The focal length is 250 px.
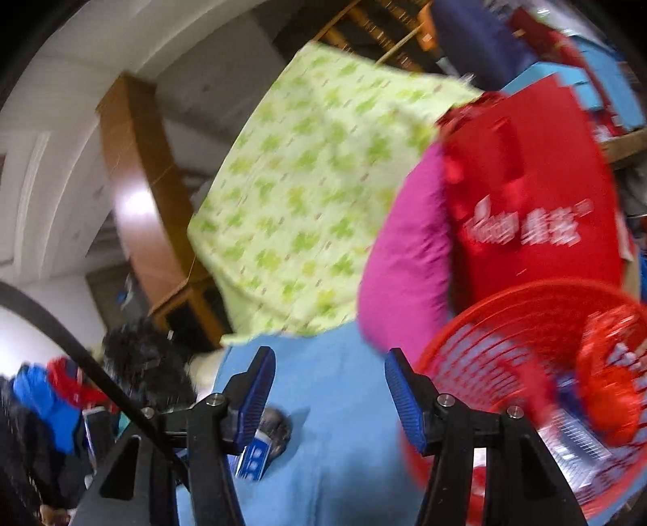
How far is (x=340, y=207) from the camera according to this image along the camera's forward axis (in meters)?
1.08

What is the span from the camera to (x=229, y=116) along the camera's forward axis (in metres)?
2.65

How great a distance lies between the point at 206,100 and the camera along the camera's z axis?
2.10 metres

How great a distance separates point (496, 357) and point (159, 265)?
4.699ft

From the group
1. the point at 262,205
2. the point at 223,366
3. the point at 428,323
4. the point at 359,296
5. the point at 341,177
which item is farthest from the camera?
the point at 262,205

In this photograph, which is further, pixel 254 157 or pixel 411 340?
pixel 254 157

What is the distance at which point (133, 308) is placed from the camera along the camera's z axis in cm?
350.9

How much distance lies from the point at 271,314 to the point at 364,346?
692mm

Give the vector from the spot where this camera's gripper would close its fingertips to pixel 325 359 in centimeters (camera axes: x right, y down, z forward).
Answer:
(-0.6, 15.6, 50.3)

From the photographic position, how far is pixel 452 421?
64 millimetres

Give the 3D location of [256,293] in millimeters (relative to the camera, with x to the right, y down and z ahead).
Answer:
(-318, 36, 1081)

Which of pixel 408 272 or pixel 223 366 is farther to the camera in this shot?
pixel 223 366

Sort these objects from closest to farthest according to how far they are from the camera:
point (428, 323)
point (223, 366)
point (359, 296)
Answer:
point (428, 323), point (359, 296), point (223, 366)

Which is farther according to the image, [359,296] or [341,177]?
[341,177]

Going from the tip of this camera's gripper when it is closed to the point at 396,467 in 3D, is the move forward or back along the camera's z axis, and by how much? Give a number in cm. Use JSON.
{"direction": "forward", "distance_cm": 10.8}

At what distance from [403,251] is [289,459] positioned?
1.286 feet

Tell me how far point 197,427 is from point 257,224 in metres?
1.20

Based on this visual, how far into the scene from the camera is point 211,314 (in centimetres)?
118.0

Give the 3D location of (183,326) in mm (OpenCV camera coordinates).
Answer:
(-783, 225, 1182)

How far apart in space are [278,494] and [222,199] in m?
1.32

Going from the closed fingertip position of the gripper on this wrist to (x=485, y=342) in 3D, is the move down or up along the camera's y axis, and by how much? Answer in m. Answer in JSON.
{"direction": "down", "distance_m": 0.027}

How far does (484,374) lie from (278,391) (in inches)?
19.59

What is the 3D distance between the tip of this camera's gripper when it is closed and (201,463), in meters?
0.09

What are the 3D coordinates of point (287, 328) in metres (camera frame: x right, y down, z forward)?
(-0.151, 0.165, 0.929)

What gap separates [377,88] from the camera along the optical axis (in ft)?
2.18

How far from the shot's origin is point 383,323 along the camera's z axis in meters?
0.43

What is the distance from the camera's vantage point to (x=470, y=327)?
23.1 cm
